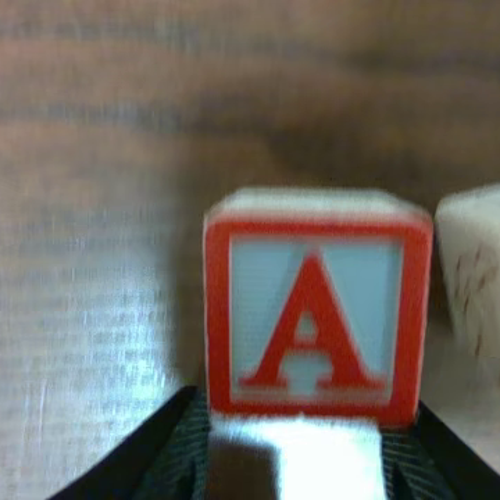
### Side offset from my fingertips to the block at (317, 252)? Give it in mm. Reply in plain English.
Measured left/right from the fingertips, the block at (317, 252) sits 4 mm right.

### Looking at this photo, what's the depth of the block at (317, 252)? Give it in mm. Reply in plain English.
The distance between the camera and the block at (317, 252) comes out to 58 mm.

